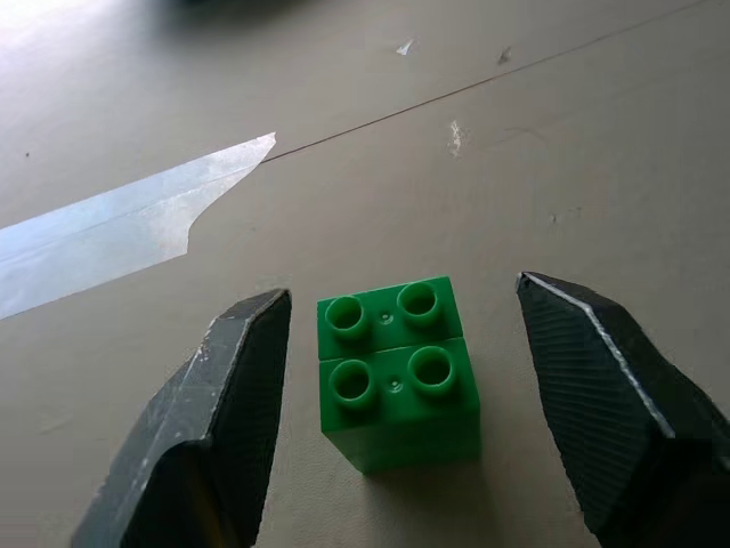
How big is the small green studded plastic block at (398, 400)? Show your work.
Physical size ≈ 4.5 cm
Opposite edges: (384, 288), (407, 464)
Size in the image = sqrt((407 - 384)^2 + (464 - 288)^2) = 177 px
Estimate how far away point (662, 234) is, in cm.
14.0
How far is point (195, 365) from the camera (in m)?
0.068
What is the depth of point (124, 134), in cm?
26.4
